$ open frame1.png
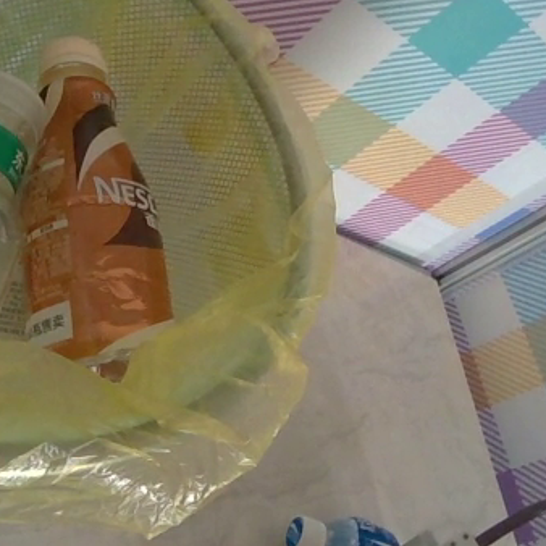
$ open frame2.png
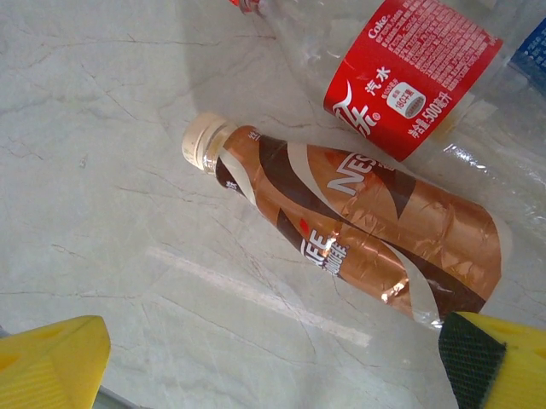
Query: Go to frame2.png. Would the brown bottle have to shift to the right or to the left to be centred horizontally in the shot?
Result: Left.
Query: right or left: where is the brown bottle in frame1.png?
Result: Left.
